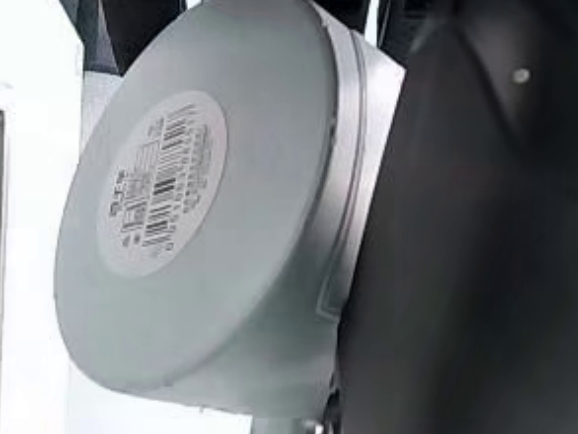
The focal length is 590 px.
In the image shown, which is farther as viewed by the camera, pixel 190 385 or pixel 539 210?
pixel 190 385

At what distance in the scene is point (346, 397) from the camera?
70mm

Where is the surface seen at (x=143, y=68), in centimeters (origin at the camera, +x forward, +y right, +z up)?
(10.5, -2.6, 2.7)

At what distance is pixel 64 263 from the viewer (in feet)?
0.340

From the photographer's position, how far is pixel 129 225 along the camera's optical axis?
0.092 meters

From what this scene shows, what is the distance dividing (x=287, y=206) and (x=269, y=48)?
1.05 inches

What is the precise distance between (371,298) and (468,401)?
15mm

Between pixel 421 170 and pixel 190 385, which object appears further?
pixel 190 385

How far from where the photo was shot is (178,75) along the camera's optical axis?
0.316ft

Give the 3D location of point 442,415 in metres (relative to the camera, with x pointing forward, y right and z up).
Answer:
(0.056, 0.014, -0.018)

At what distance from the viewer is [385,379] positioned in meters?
0.062

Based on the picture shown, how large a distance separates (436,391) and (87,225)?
68mm

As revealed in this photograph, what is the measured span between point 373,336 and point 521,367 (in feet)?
0.054

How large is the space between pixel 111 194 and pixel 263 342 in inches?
1.66

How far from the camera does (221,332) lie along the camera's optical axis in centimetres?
7.1

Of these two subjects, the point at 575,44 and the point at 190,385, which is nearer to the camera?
the point at 575,44

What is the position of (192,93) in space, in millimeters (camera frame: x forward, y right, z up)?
(92, -15, 20)

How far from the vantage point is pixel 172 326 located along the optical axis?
7.8 cm

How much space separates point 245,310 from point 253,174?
0.018 m

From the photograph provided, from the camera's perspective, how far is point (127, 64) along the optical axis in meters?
0.127

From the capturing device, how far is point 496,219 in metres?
0.048
